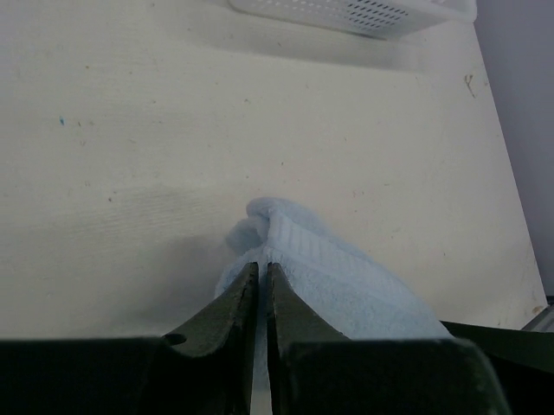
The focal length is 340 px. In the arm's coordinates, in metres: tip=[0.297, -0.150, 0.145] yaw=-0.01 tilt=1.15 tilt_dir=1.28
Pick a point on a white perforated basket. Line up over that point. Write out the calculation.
White perforated basket: at (385, 17)
Spot straight below the gripper: (175, 275)
Gap right in the picture ≈ 0.205 m
Gap up in the picture ≈ 0.298 m
Picture right, in the arm's axes = (cos(yaw), sin(yaw)) = (cos(-0.01), sin(-0.01)) = (1.000, -0.010)
Picture up, in the arm's axes = (-sin(yaw), cos(yaw)) = (0.010, 1.000)
Move = gap right * picture right + gap up * picture up = 0.205 * (1.000, -0.010) + 0.298 * (0.010, 1.000) = (0.208, 0.296) m
Goal = tip + move = (0.297, -0.150) + (0.208, 0.296) = (0.505, 0.146) m
Length of the move = sqrt(0.208^2 + 0.296^2) = 0.362 m
Lined up to begin with (within 0.02 m)? 0.362 >= 0.02, so no
